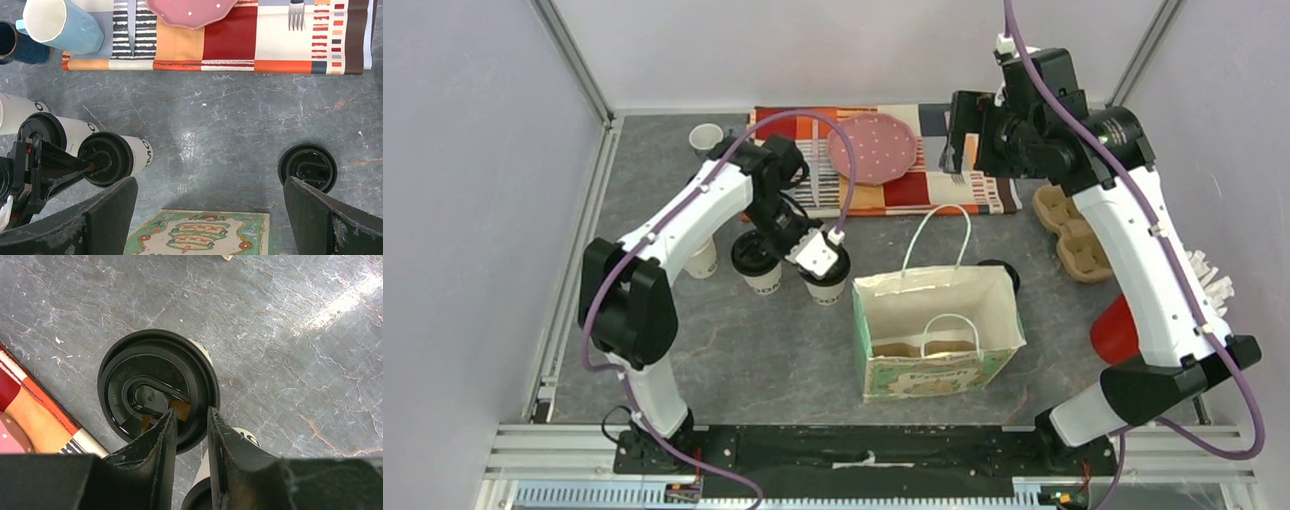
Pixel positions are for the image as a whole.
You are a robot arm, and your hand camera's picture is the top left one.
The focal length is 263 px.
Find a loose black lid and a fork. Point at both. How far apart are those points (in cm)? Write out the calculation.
Loose black lid: at (308, 167), depth ≈ 40.8 cm
Fork: at (297, 6), depth ≈ 43.3 cm
Difference in the image plane ≈ 26.5 cm
Depth difference = 43.3 - 40.8 = 2.5 cm
Distance = √(difference in the image plane² + depth difference²) = √(26.5² + 2.5²) = 26.6 cm
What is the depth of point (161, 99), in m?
0.497
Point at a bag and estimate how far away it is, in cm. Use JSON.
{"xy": [202, 252], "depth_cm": 33.4}
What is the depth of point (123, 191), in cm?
12.8
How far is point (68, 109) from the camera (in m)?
0.543
